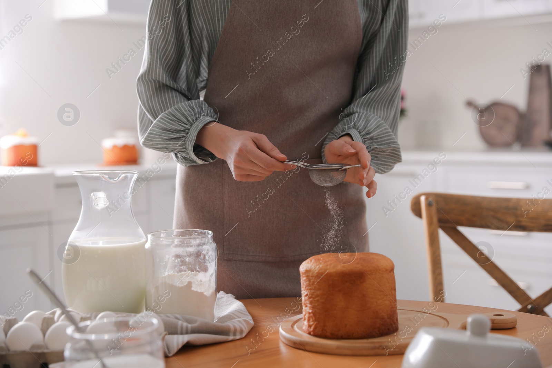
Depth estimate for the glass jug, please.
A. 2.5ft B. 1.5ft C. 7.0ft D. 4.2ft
D
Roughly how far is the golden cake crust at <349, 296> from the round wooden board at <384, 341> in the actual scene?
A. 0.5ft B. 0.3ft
B
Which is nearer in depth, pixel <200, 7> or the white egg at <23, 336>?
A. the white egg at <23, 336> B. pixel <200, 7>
A
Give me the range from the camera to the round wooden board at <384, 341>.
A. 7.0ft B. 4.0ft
B
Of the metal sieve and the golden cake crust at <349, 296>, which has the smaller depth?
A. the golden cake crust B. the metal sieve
A
